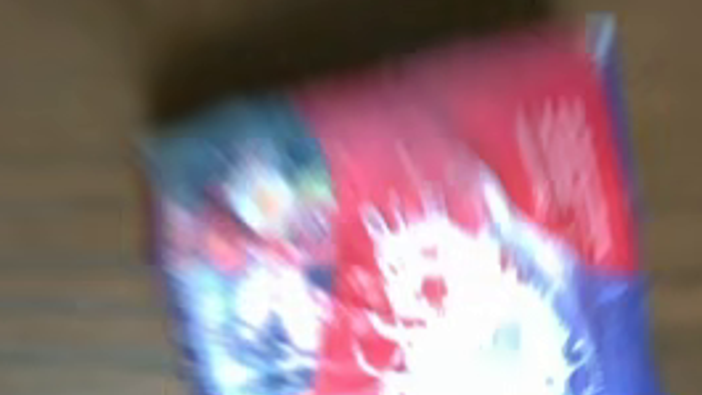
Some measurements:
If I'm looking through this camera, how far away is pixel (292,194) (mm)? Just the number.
183

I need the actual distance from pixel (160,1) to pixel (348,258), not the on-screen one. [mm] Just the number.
94

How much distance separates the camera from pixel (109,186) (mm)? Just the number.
231

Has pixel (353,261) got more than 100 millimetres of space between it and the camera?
yep

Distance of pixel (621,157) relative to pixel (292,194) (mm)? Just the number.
79

